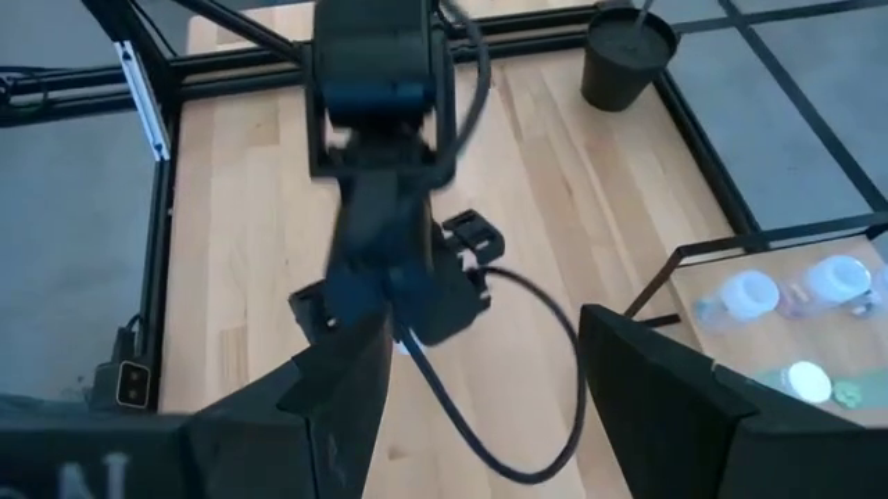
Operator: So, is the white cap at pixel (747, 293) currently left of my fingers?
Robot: Nope.
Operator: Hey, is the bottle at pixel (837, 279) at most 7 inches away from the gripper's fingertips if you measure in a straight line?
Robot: Nope.
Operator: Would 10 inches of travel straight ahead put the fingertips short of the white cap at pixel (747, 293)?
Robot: Nope.
